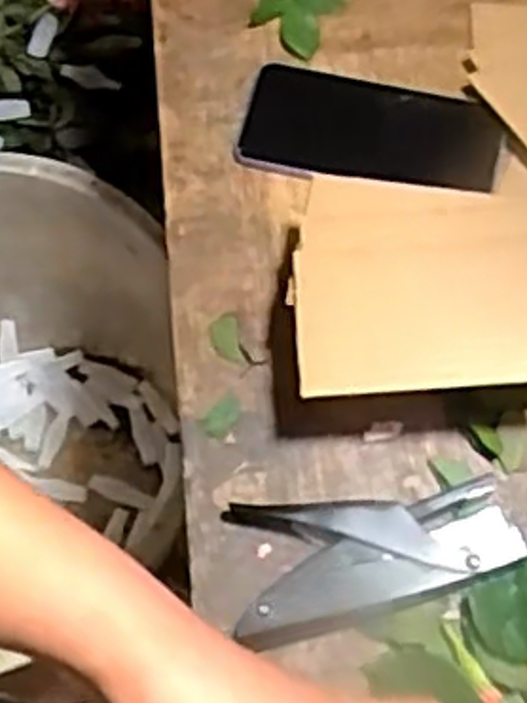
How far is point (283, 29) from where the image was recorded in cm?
68.3

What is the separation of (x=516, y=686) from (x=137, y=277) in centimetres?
79.4

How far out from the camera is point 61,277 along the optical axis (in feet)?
4.304

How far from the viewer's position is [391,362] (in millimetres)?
527

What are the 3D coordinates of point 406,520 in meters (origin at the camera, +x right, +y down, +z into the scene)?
(0.074, 0.087, 0.548)

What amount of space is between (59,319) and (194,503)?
2.827 ft

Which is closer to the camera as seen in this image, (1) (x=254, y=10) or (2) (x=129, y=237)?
(1) (x=254, y=10)

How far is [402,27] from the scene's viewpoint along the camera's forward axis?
68.1 cm

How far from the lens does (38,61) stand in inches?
53.71

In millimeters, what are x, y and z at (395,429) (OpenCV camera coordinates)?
(74, 43, 589)

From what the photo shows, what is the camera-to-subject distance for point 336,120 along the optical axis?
64.8cm

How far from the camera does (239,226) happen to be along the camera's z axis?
63.5 cm

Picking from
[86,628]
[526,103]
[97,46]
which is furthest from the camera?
[97,46]

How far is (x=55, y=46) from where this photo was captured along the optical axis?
136.3 cm

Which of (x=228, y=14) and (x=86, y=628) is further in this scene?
(x=228, y=14)

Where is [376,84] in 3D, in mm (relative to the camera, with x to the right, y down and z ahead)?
(71, -168, 657)

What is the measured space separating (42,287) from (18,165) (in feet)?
0.752

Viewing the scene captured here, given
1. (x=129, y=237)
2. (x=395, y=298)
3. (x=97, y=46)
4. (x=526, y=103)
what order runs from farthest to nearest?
(x=97, y=46), (x=129, y=237), (x=526, y=103), (x=395, y=298)

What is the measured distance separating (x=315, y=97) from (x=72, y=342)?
2.740 feet

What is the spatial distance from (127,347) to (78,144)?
0.903 feet

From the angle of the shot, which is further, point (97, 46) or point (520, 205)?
point (97, 46)

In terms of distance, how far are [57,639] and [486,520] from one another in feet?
0.835

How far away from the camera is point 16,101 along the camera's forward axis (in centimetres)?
139.4
